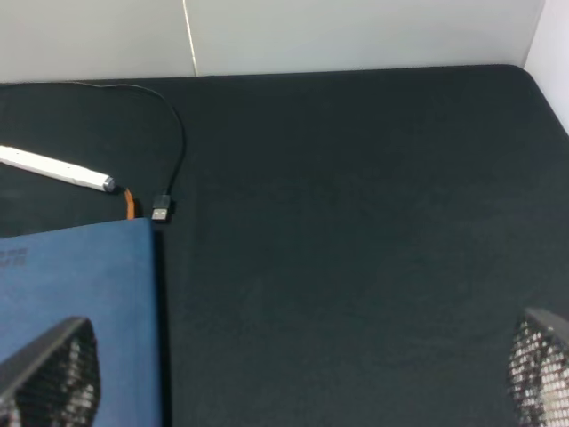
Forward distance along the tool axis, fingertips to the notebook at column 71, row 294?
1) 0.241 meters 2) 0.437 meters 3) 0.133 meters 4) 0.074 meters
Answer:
1) 0.241 meters
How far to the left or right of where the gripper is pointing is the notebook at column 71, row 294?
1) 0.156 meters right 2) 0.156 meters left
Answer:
2) 0.156 meters left
